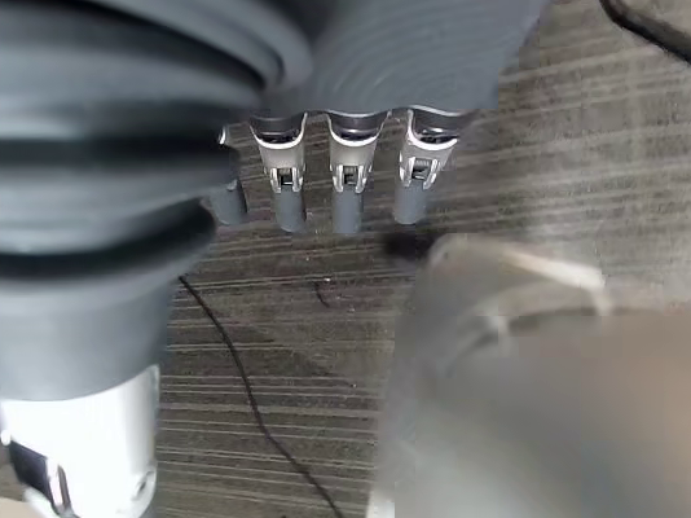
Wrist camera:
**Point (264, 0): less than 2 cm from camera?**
No.

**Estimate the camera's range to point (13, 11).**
Around 3.5 cm.

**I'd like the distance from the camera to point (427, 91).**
Around 9.8 cm.

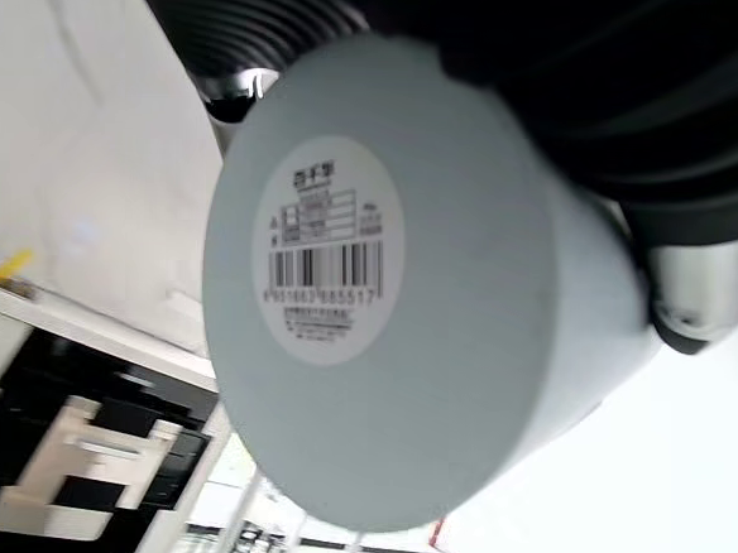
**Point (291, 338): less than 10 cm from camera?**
Yes.

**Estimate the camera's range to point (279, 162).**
Around 7.5 cm.

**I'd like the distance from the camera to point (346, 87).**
Around 6.5 cm.

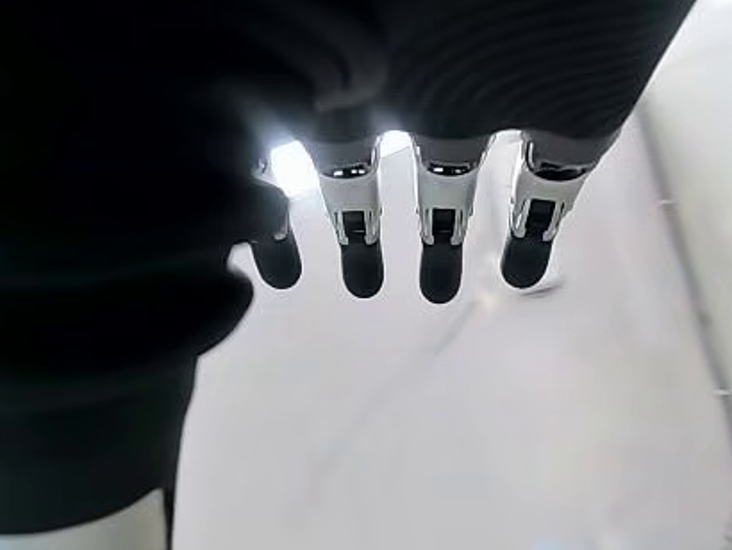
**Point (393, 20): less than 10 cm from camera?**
Yes.

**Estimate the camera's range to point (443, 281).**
Around 21.2 cm.

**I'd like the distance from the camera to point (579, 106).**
Around 8.9 cm.

